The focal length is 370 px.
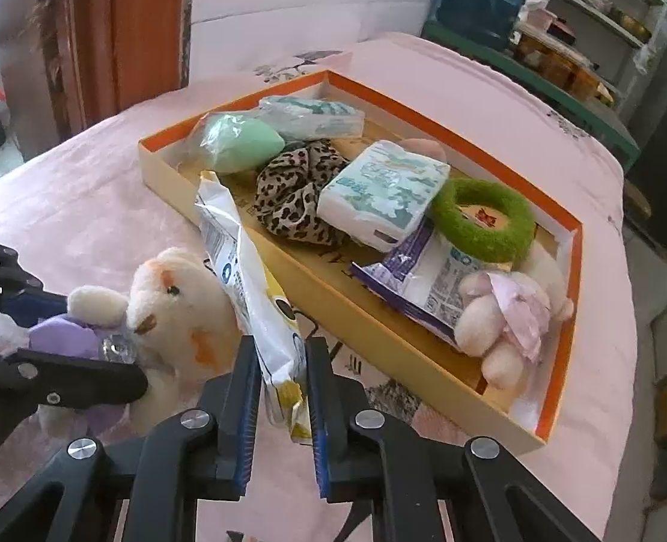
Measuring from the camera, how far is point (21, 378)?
0.081m

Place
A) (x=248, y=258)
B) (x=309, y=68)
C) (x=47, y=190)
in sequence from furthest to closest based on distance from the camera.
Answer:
(x=309, y=68)
(x=47, y=190)
(x=248, y=258)

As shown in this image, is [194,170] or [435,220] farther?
[194,170]

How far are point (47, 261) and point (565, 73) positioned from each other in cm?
129.5

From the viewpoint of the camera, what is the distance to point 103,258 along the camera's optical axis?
0.187m

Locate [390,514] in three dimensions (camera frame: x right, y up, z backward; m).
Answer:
(0.011, -0.043, -0.055)

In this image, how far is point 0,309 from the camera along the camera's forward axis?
0.108m

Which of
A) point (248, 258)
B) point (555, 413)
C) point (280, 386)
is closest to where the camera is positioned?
point (280, 386)

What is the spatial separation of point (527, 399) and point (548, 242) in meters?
0.172

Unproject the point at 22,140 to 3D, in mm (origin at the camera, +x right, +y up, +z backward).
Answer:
(-649, 271, -541)

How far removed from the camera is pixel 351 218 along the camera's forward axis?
0.200m

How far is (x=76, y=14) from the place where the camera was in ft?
0.723

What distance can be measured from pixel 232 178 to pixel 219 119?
46 mm

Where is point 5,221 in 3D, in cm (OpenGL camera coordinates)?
(-22.2, 3.1, -17.7)

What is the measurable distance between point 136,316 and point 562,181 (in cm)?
49.9

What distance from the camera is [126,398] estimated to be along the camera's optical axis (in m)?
0.119

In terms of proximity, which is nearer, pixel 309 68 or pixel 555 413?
pixel 555 413

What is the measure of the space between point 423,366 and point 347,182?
0.108 metres

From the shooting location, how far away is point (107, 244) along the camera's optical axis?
19.4 centimetres

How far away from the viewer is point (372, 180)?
0.209 m

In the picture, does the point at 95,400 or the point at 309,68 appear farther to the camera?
the point at 309,68

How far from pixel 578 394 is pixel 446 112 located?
1.217 feet

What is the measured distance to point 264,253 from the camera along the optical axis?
7.43 inches
